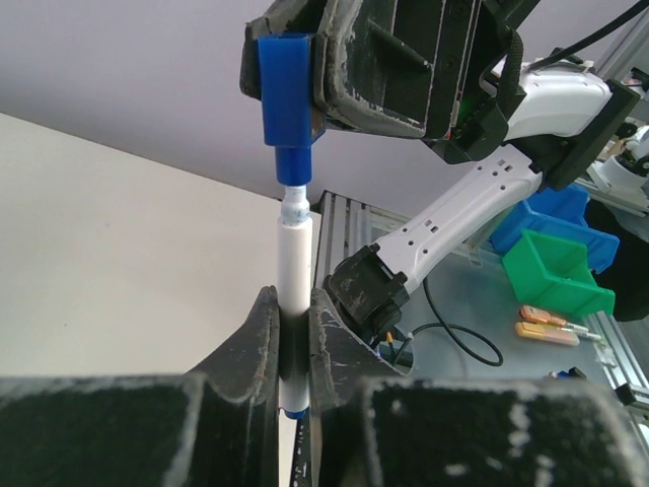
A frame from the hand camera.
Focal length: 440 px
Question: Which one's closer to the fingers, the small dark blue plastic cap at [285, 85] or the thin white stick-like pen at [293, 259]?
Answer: The thin white stick-like pen

